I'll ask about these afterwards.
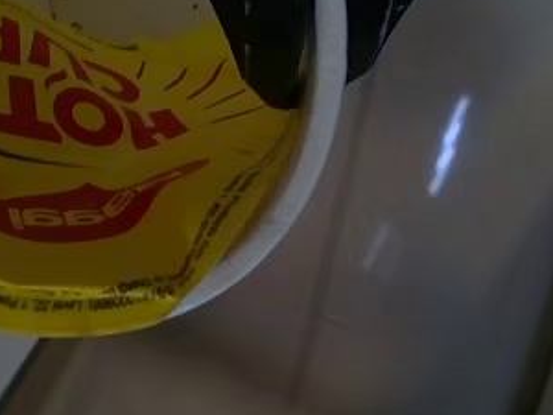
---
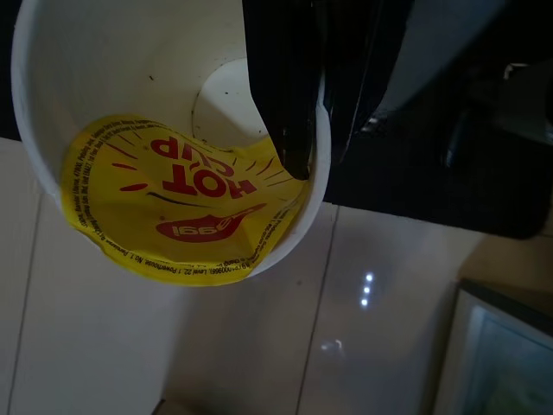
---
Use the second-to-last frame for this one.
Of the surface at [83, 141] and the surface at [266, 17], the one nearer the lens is the surface at [266, 17].
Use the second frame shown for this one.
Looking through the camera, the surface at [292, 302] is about 69 centimeters away.
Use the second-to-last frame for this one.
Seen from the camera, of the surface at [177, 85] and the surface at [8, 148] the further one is the surface at [177, 85].
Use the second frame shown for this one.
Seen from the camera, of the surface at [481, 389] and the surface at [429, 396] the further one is the surface at [429, 396].
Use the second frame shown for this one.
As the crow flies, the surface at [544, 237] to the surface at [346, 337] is 43 centimeters.
